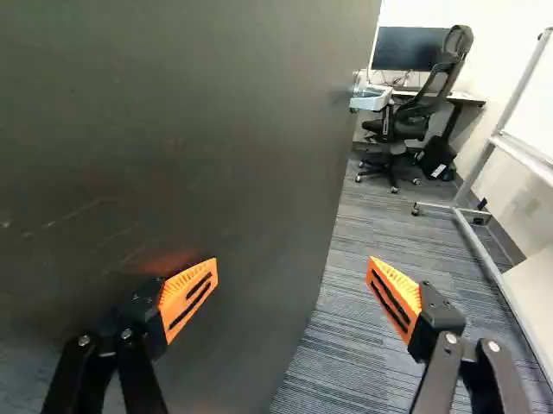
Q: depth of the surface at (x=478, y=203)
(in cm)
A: Its depth is about 174.2cm.
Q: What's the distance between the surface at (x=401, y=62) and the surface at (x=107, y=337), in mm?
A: It comes to 2898mm.
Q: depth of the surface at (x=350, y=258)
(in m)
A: I'd estimate 1.346m.
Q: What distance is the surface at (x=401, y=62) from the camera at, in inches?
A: Close to 82.4in.
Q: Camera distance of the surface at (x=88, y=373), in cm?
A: I'd estimate 8.9cm.
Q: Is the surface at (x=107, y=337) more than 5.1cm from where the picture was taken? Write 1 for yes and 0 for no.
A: 1
